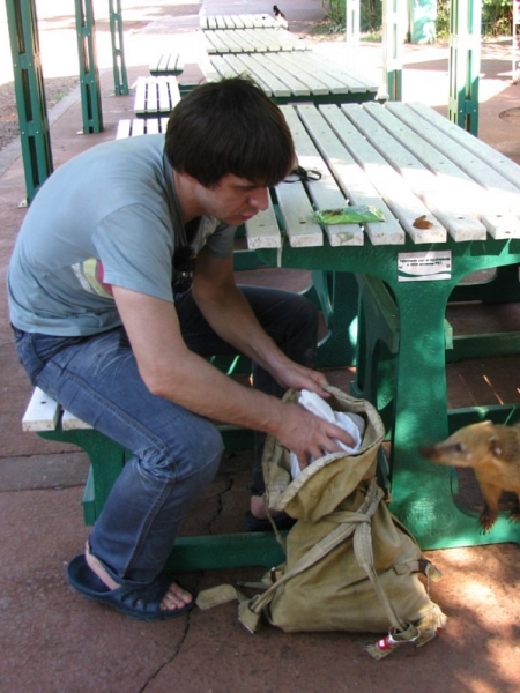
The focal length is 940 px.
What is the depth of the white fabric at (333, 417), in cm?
264.8
